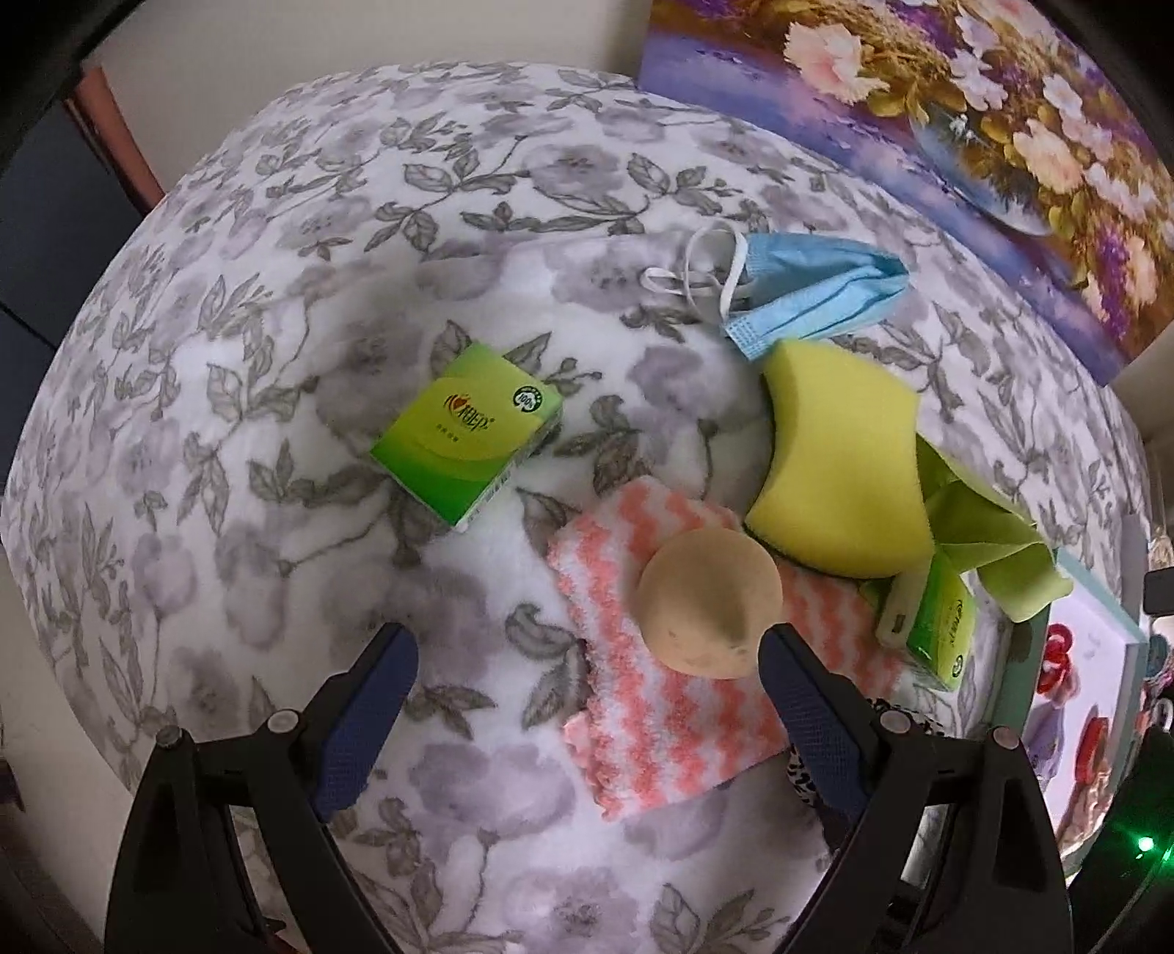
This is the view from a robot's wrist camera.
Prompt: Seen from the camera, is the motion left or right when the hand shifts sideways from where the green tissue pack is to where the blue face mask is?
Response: right

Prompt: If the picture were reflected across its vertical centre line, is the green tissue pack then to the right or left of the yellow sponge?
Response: right

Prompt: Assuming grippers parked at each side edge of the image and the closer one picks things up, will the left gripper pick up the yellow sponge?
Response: no

